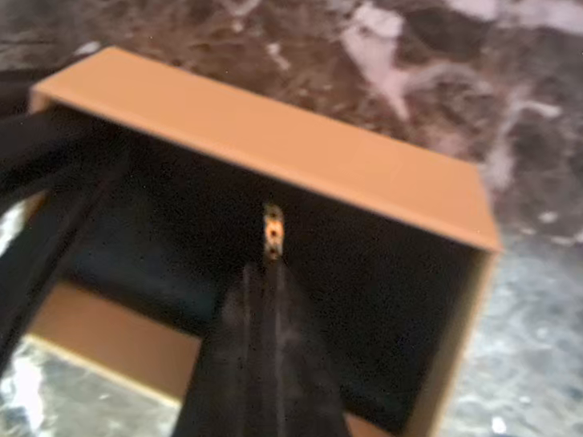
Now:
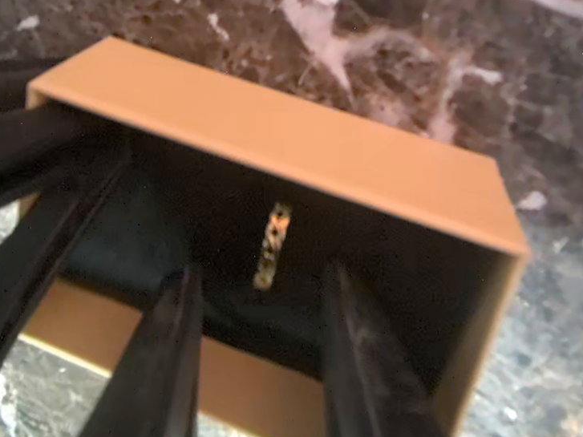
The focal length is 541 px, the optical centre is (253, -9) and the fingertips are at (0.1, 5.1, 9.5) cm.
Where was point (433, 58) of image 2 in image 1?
[492, 92]
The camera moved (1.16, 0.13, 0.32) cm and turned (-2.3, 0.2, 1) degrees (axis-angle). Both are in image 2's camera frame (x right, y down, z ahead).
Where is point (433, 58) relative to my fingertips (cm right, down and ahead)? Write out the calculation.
Same point in image 1: (492, 92)
Lens distortion: small
With the camera's turn undone = (492, 92) rotated by (2.3, -0.2, -1) degrees = (490, 65)
Parallax in x = 490 − 433 = 57 px
Pixels from centre = 490 − 253 = 237 px
Depth = (focal length × move right − pixels from centre × move ahead) / parallax = (541 × 1.16 − 237 × 0.32) / 57 = (627.56 − 75.84) / 57 = 551.72 / 57 = 9.7 cm
Right of the camera = (x − centre x) × depth / focal length = (433 − 253) × 9.7 / 541 = 3.2 cm
Down from the camera = (y − centre y) × depth / focal length = (58 − (-9)) × 9.7 / 541 = 1.2 cm
From the fingertips = (right, down, depth) − fingertips = (3.2, 1.2, 9.7) − (0.1, 5.1, 9.5) = (3.1, -3.9, 0.2) cm
Would the fingertips close on that exact spot? no
